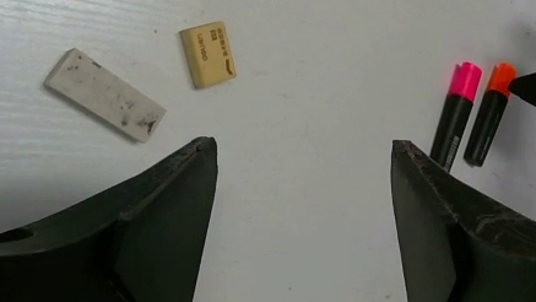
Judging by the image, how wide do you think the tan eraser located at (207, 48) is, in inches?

Something like 0.9 inches.

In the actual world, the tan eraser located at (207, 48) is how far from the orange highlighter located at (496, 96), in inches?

It comes to 12.3 inches.

